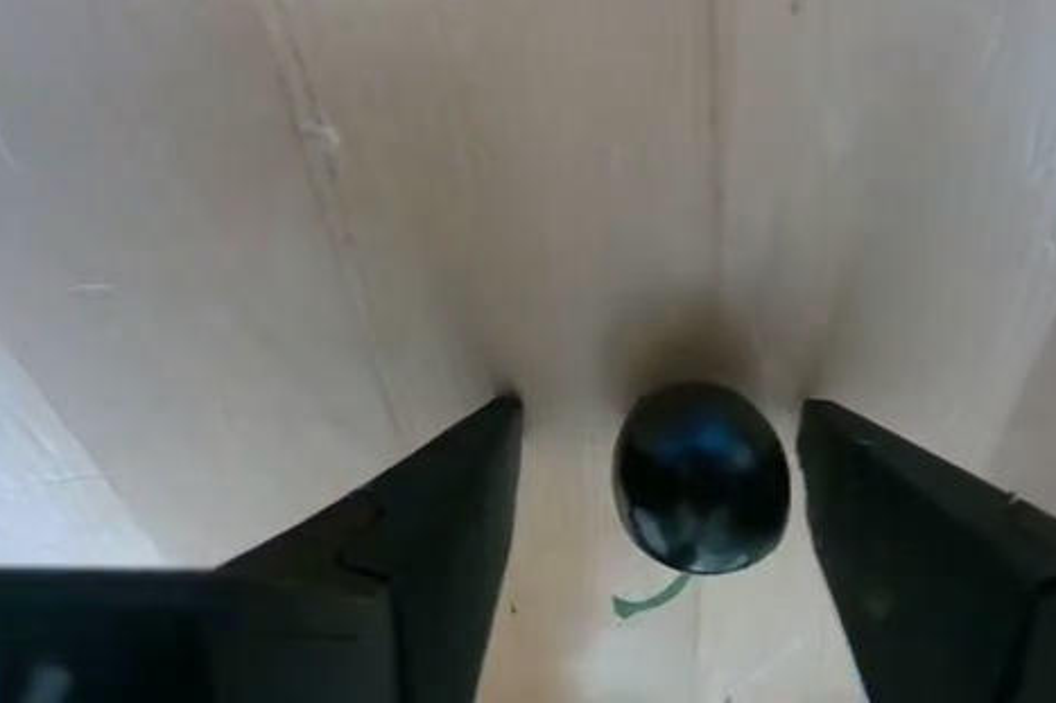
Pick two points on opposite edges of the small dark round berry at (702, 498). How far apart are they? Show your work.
True size ≈ 2.7 cm
Edges: (702, 383), (702, 575)
Apparent size = 575 − 383 = 192 px
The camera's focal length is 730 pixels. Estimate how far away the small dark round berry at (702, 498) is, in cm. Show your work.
Depth = focal length × true size / apparent size = 730 × 2.7 / 192 = 10.3 cm
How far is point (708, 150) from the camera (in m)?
0.086
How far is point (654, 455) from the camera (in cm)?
9.8
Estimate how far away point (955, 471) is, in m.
0.076
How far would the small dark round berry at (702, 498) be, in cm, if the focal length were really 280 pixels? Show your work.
Depth = focal length × true size / apparent size = 280 × 2.7 / 192 = 3.9 cm
